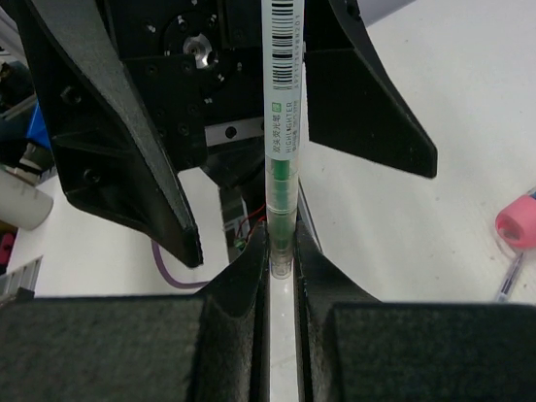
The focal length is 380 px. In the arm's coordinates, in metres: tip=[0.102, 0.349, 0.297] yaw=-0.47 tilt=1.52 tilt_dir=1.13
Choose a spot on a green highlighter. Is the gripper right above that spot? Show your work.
Green highlighter: pixel (282, 82)
Going straight down, the gripper lands at: (419, 357)
Gap right in the picture: about 0.032 m (as if seen from straight overhead; perspective puts the point's pixel left of the landing spot)
Gap up in the picture: about -0.005 m (as if seen from straight overhead; perspective puts the point's pixel above the landing spot)
Picture right, in the arm's axes = (cos(yaw), sin(yaw)) = (cos(-0.47), sin(-0.47)) = (0.892, -0.453)
Picture up, in the arm's axes = (-sin(yaw), cos(yaw)) = (0.453, 0.892)
Move = gap right * picture right + gap up * picture up = 0.032 * (0.892, -0.453) + (-0.005) * (0.453, 0.892) = (0.026, -0.019) m
Goal = tip + move = (0.102, 0.349) + (0.026, -0.019) = (0.128, 0.330) m
Distance to move = sqrt(0.026^2 + (-0.019)^2) = 0.032 m
Lined up (within 0.02 m)? 0.032 >= 0.02, so no
